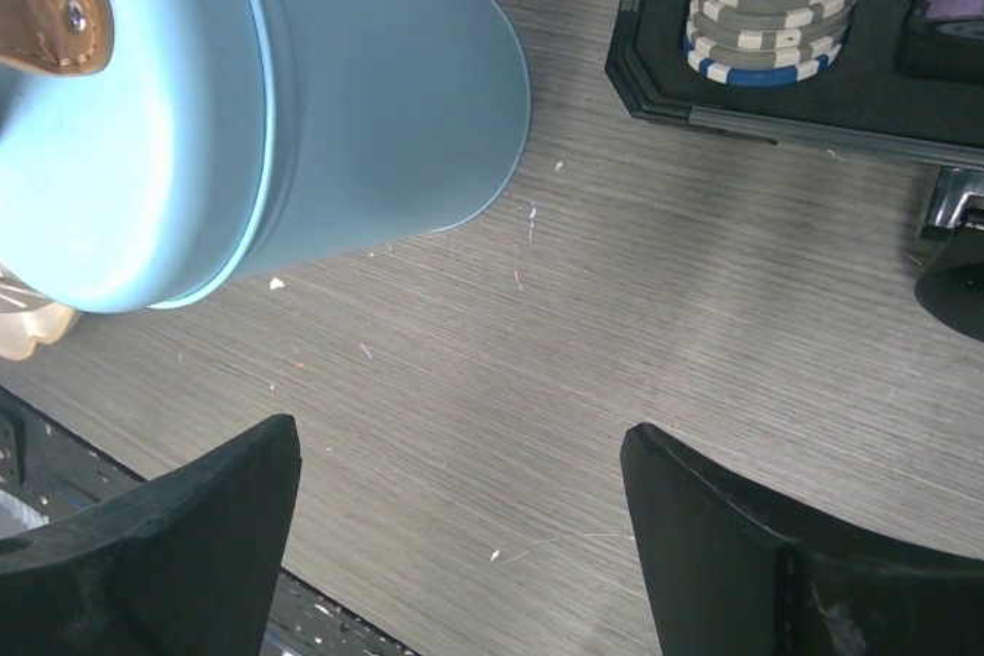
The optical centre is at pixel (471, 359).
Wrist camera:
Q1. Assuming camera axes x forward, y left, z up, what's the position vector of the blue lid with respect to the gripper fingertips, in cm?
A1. (-1.8, 7.1, 5.3)

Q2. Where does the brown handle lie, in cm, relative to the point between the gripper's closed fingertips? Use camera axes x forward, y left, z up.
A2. (-3.3, 7.6, 7.8)

